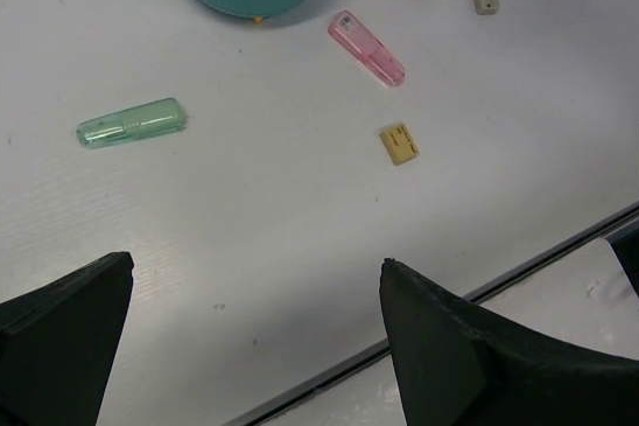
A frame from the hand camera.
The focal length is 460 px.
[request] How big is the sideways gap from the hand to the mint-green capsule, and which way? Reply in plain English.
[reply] For the mint-green capsule: 10.9 cm left.
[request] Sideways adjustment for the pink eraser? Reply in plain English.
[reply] I'd say 9.0 cm right.
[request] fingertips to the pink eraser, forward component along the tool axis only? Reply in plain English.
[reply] Around 30.2 cm to go.
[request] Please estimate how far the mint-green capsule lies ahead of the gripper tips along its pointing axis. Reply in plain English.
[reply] 20.6 cm or so.
